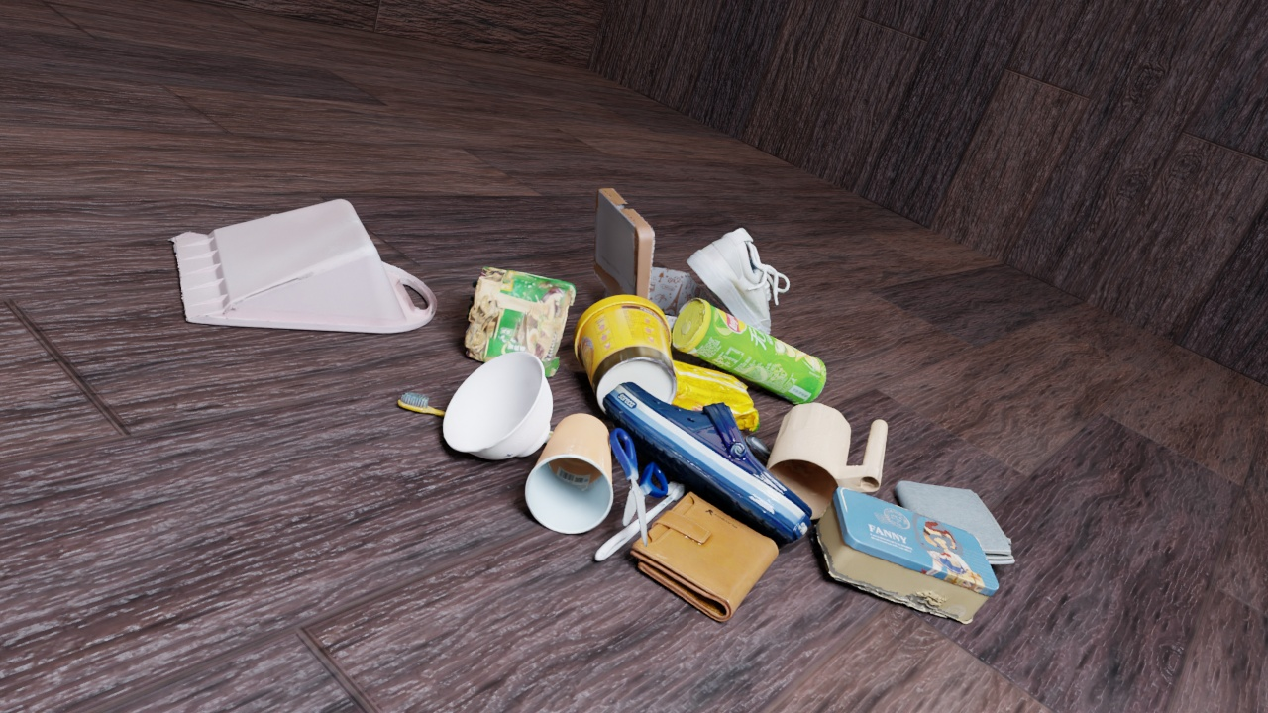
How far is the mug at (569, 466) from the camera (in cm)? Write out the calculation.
Opposite edges: (571, 414), (571, 534)
Actual span ≈ 11.4 cm
Span in pixels = 534 − 414 = 120 px
Focal length ≈ 910 px
Depth = focal length × actual span / span in pixels = 910 × 11.4 / 120 = 86.5 cm
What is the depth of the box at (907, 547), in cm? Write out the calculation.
Opposite edges: (817, 522), (998, 588)
Actual span ≈ 19.1 cm
Span in pixels = √((998 − 817)² + (588 − 522)²) = 193 px
Depth = focal length × actual span / span in pixels = 910 × 19.1 / 193 = 90.1 cm
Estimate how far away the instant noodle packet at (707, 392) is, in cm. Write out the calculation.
Opposite edges: (676, 382), (758, 413)
Actual span ≈ 10.9 cm
Span in pixels = √((758 − 676)² + (413 − 382)²) = 88 px
Depth = focal length × actual span / span in pixels = 910 × 10.9 / 88 = 112.7 cm
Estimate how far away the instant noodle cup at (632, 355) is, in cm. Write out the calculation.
Opposite edges: (602, 299), (602, 410)
Actual span ≈ 12.9 cm
Span in pixels = 410 − 299 = 111 px
Depth = focal length × actual span / span in pixels = 910 × 12.9 / 111 = 105.8 cm
